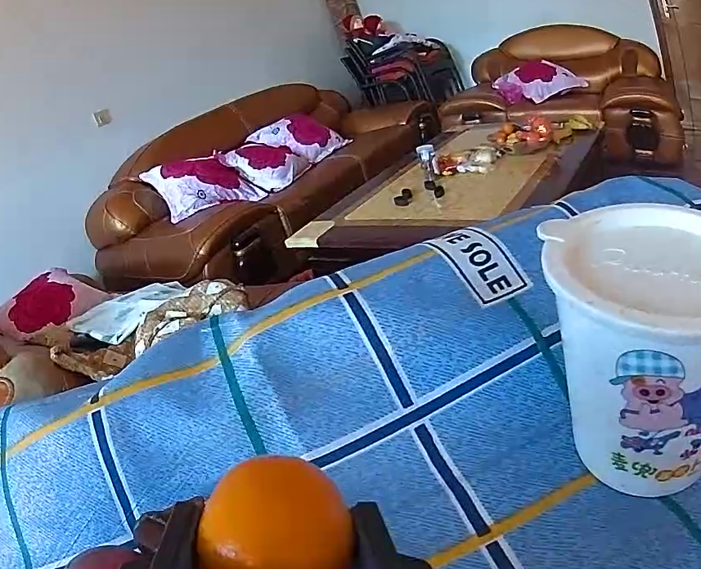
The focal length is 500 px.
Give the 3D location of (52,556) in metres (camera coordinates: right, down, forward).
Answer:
(-0.164, 0.147, 0.213)

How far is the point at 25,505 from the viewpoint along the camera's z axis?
0.223 meters

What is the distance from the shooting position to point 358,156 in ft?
8.910

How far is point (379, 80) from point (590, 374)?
3841 millimetres

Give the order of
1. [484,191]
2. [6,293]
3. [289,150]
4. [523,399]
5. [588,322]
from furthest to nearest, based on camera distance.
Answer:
[289,150], [6,293], [484,191], [523,399], [588,322]

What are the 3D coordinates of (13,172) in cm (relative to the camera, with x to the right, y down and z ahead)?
(-163.9, -65.3, 208.3)

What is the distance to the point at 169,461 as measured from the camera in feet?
0.770

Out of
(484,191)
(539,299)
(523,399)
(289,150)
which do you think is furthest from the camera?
(289,150)

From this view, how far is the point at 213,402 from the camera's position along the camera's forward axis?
24.8 cm

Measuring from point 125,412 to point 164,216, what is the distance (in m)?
2.207

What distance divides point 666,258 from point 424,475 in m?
0.148

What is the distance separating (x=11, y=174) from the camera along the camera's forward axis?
2.076m

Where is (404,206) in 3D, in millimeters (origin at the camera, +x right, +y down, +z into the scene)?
(170, -245, 1551)

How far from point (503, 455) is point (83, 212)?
8.748 ft

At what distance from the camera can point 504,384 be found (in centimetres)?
24.8

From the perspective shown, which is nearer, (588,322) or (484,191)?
(588,322)

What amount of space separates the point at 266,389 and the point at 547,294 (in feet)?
0.536

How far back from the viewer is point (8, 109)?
2.046 metres

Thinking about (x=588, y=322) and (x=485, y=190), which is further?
(x=485, y=190)

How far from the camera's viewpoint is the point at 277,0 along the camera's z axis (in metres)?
3.517

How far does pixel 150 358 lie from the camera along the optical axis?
0.900ft

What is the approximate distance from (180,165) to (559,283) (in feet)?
7.855
